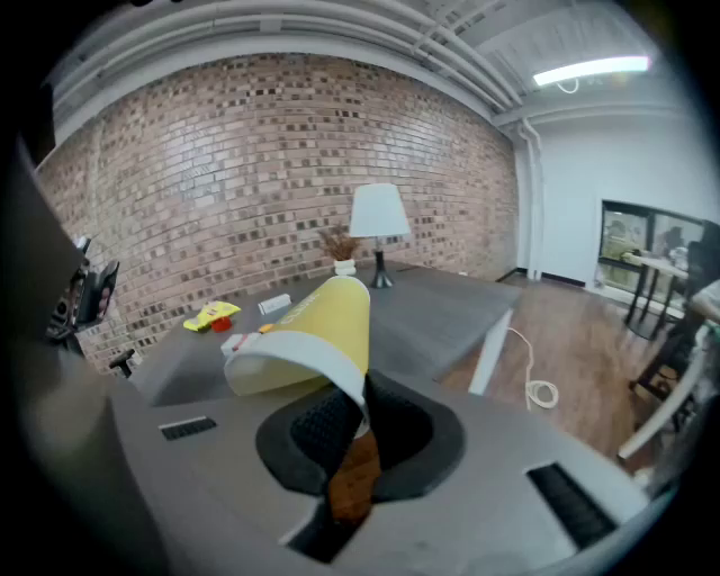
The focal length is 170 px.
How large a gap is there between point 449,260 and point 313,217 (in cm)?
127.9

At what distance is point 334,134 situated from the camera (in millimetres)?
831

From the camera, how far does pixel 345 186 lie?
0.954 m

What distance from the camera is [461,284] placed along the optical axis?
1.823 feet

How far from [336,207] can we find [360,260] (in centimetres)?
37.4

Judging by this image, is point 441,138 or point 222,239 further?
point 441,138

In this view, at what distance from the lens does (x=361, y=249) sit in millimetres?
1120

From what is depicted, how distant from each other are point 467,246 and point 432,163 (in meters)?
0.910

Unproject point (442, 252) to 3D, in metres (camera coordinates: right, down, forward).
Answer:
(0.748, -0.305, 1.445)

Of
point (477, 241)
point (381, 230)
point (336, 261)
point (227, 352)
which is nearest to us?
point (227, 352)

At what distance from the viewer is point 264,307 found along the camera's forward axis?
0.543 metres

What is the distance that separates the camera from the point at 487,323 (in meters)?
0.323

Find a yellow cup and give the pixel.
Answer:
(315, 326)

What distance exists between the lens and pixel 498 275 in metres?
2.110

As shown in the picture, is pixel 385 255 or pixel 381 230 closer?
pixel 381 230

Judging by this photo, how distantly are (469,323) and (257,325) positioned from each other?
576 millimetres

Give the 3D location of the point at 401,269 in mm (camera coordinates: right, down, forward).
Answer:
(204, -84, 840)

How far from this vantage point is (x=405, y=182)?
1.113 m
